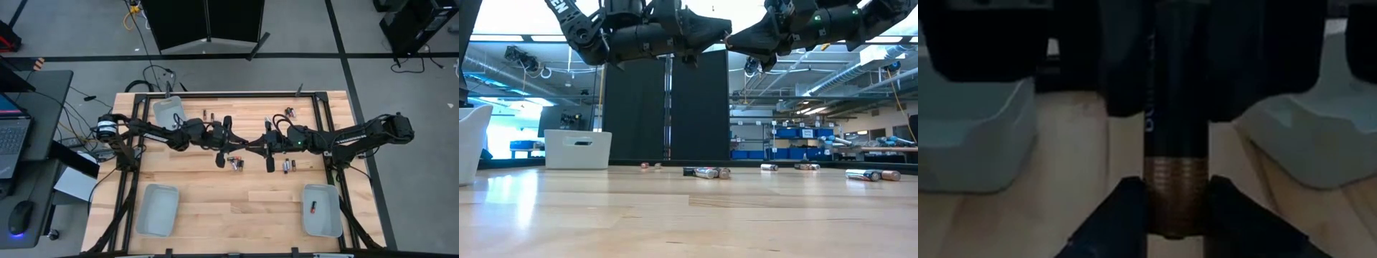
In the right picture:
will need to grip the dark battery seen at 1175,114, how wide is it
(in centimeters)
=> 1.3
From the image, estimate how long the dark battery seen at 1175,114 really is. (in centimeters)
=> 4.8
